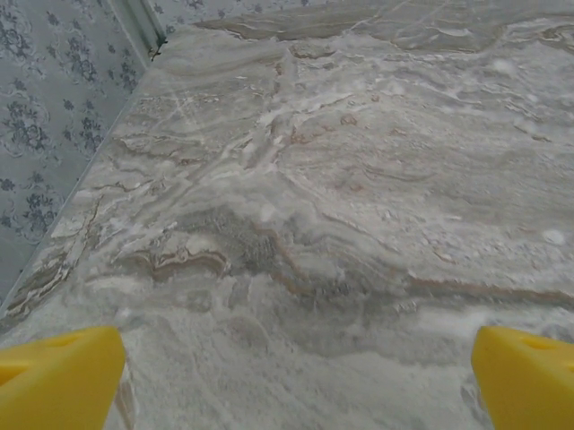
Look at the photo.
Prompt: Do you think point [250, 99] or point [526, 362] is closer to the camera?
Response: Point [526, 362], by the look of it.

Prompt: Do you think point [547, 290] or point [471, 175] is closer to the camera?
Response: Point [547, 290], by the look of it.

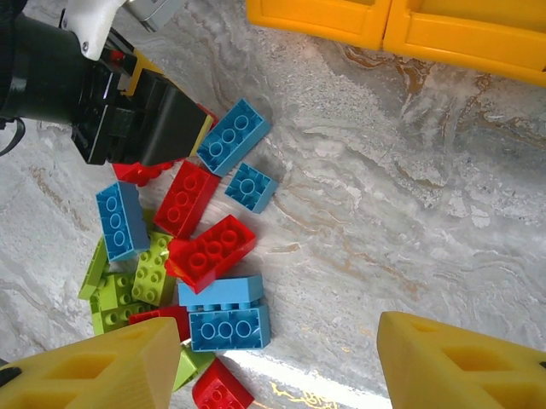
Prompt: Do you think point [187, 393] or point [449, 101] is closer to the camera?
Response: Point [449, 101], by the look of it.

Prompt: Do you think point [1, 97] or point [285, 350] is closer to the camera?
Response: Point [1, 97], by the look of it.

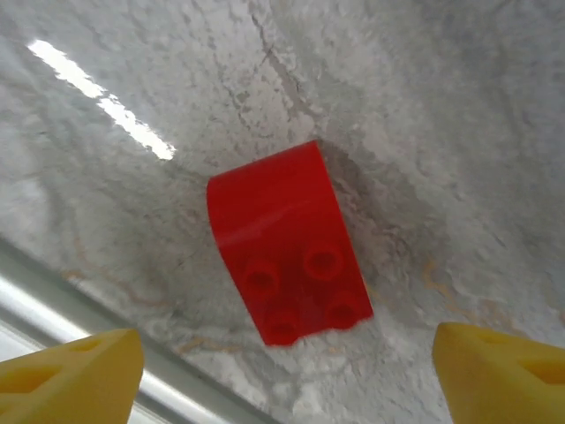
Prompt: Do you think point [266, 348] or point [314, 293] is closer to the camera?
Response: Point [314, 293], by the look of it.

Prompt: Do you think point [366, 345] or point [232, 177] is closer to the camera?
Response: Point [232, 177], by the look of it.

